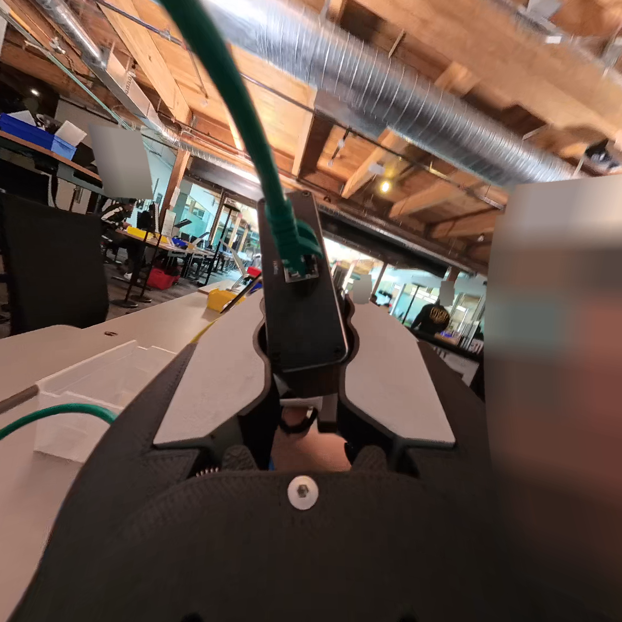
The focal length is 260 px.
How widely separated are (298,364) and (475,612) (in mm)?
65

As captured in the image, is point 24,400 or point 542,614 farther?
point 24,400

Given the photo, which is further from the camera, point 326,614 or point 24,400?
point 24,400

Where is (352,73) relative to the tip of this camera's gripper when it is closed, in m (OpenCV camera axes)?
(0.324, -1.820, 1.867)

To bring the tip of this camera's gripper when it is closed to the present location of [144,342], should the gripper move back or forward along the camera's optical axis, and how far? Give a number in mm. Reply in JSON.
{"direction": "forward", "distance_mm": 676}

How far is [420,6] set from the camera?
1.647 meters

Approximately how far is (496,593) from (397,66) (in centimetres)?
284.7

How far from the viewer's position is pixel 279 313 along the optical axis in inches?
3.86

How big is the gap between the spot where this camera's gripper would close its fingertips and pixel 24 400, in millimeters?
556

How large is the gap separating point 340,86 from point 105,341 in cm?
249.1

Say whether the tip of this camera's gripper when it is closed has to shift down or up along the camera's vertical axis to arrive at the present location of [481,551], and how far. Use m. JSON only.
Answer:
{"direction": "down", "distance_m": 0.048}

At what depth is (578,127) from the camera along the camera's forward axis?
2.036 meters

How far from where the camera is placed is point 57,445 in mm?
345

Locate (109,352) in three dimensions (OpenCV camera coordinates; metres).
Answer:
(-0.348, 0.072, 0.451)

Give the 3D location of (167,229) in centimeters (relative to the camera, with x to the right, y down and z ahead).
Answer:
(-185.4, -105.2, 338.2)

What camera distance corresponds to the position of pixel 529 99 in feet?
6.424

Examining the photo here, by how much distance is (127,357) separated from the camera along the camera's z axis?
1.686ft

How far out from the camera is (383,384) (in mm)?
76

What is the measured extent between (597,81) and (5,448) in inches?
132.58

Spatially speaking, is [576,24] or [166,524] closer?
[166,524]

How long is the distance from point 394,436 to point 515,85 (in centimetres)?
289.2

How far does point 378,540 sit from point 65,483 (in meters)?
0.454

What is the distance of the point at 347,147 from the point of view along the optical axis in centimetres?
464.8

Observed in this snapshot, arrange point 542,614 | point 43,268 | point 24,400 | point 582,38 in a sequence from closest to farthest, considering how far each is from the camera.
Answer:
point 542,614 < point 24,400 < point 43,268 < point 582,38

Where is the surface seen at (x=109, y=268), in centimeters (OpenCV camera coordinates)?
(-341.2, -71.8, 443.0)

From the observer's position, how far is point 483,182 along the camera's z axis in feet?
11.245

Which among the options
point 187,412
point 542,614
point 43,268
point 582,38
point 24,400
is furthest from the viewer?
point 582,38
